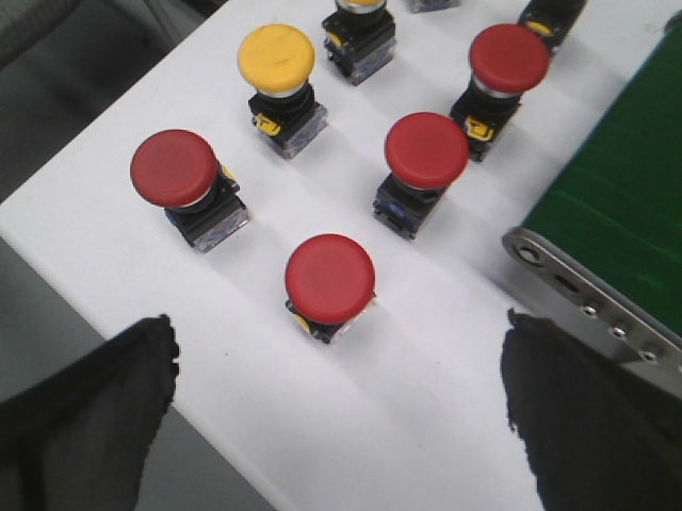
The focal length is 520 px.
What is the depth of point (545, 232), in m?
0.228
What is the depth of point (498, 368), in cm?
27.7
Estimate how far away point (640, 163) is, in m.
0.239
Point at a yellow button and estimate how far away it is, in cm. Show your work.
Pixel: (275, 53)
Edge pixels: (238, 58), (313, 58)
Span in pixels = 313 − 238 = 75 px
True span ≈ 3.7 cm
Depth = focal length × true span / span in pixels = 520 × 3.7 / 75 = 25.7 cm
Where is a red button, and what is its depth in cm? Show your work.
Pixel: (330, 270)
Edge pixels: (330, 234), (330, 324)
Span in pixels = 324 − 234 = 90 px
True span ≈ 3.8 cm
Depth = focal length × true span / span in pixels = 520 × 3.8 / 90 = 22.0 cm
